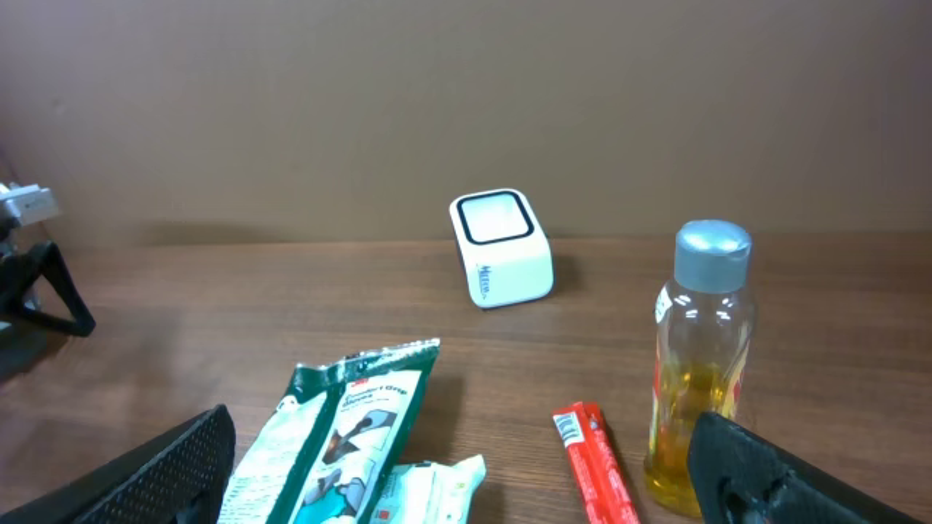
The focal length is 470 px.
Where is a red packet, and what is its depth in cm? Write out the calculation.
Location: (577, 419)
Endpoints: (574, 474), (615, 460)
Size in pixels = √((615 - 574)² + (474 - 460)²) = 43 px
Physical size ≈ 2.7 cm
Depth = focal length · physical size / size in pixels = 470 · 2.7 / 43 = 29.5 cm
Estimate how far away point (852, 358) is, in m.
0.356
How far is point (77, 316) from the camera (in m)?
0.378
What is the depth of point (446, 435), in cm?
34.1
